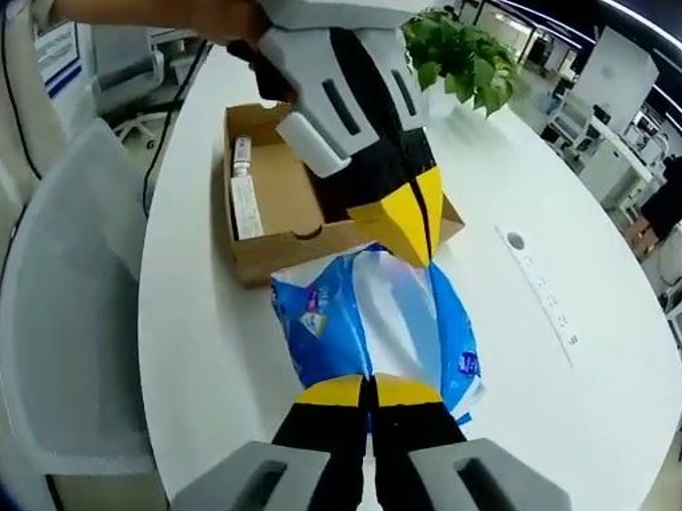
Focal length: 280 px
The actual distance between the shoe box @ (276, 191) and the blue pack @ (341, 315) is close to 32 centimeters.
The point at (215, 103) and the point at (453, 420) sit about 74 centimeters from each other.
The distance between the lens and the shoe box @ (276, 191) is 41 centimeters.
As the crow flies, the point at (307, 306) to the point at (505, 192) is 55 centimeters.
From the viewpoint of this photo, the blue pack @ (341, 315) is 14 centimeters away.
